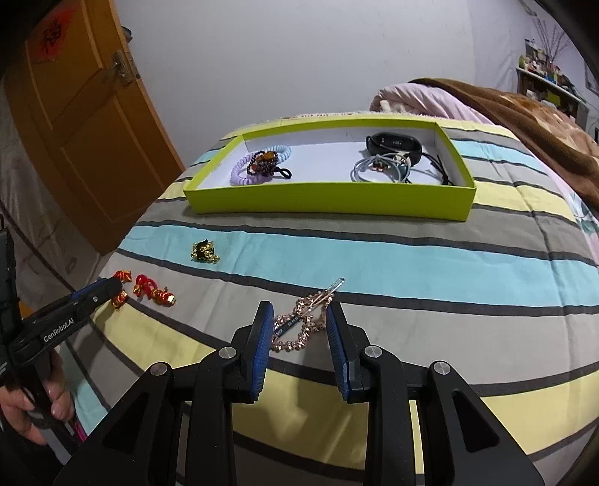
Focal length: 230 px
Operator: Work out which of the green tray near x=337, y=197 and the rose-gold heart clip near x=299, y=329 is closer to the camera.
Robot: rose-gold heart clip
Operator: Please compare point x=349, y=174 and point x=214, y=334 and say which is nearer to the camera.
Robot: point x=214, y=334
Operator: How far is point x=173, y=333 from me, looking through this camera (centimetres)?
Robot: 14.9
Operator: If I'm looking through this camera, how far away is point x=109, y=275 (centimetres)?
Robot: 21.9
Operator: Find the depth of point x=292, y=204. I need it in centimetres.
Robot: 19.5
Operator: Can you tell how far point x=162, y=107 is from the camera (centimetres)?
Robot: 94.6
